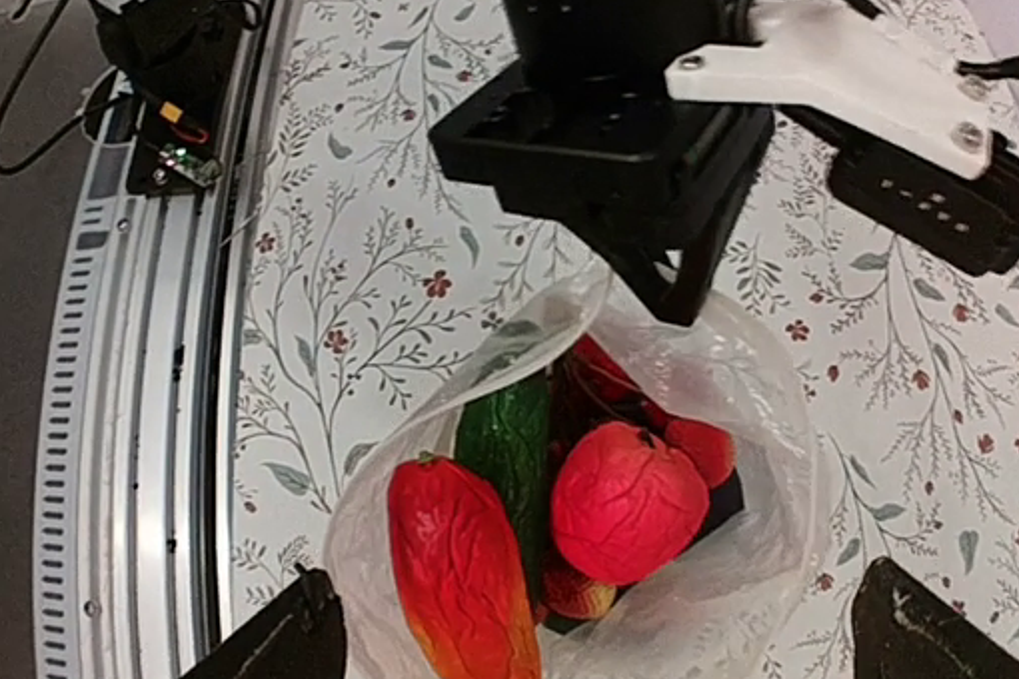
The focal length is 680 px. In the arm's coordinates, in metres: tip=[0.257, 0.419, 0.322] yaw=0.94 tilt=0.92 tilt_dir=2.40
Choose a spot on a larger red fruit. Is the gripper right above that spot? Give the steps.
Larger red fruit: pixel (632, 496)
Where the gripper would land: (533, 586)
Error right in the picture ≈ 0.037 m
Error up in the picture ≈ 0.036 m
Picture right, in the arm's axes = (cos(yaw), sin(yaw)) = (cos(0.94), sin(0.94)) = (0.590, 0.808)
Picture up, in the arm's axes = (-sin(yaw), cos(yaw)) = (-0.808, 0.590)
Move = error right * picture right + error up * picture up = 0.037 * (0.590, 0.808) + 0.036 * (-0.808, 0.590) = (-0.007, 0.051) m
Goal = tip + move = (0.257, 0.419) + (-0.007, 0.051) = (0.250, 0.470) m
Distance to move = sqrt((-0.007)^2 + 0.051^2) = 0.051 m
Lined up (within 0.02 m)? 0.051 >= 0.02, so no
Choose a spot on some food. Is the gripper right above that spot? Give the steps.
Food: pixel (454, 550)
Where the gripper would land: (533, 586)
Error right in the picture ≈ -0.029 m
Error up in the picture ≈ 0.013 m
Picture right, in the arm's axes = (cos(yaw), sin(yaw)) = (cos(0.94), sin(0.94)) = (0.590, 0.808)
Picture up, in the arm's axes = (-sin(yaw), cos(yaw)) = (-0.808, 0.590)
Move = error right * picture right + error up * picture up = -0.029 * (0.590, 0.808) + 0.013 * (-0.808, 0.590) = (-0.028, -0.016) m
Goal = tip + move = (0.257, 0.419) + (-0.028, -0.016) = (0.229, 0.403) m
Distance to move = sqrt((-0.028)^2 + (-0.016)^2) = 0.032 m
Lined up (within 0.02 m)? 0.032 >= 0.02, so no
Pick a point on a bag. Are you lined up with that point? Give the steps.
Bag: pixel (650, 672)
Where the gripper would land: (533, 586)
Error right in the picture ≈ 0.076 m
Error up in the picture ≈ -0.056 m
Picture right, in the arm's axes = (cos(yaw), sin(yaw)) = (cos(0.94), sin(0.94)) = (0.590, 0.808)
Picture up, in the arm's axes = (-sin(yaw), cos(yaw)) = (-0.808, 0.590)
Move = error right * picture right + error up * picture up = 0.076 * (0.590, 0.808) + (-0.056) * (-0.808, 0.590) = (0.090, 0.028) m
Goal = tip + move = (0.257, 0.419) + (0.090, 0.028) = (0.347, 0.447) m
Distance to move = sqrt(0.090^2 + 0.028^2) = 0.094 m
Lined up (within 0.02 m)? 0.094 >= 0.02, so no
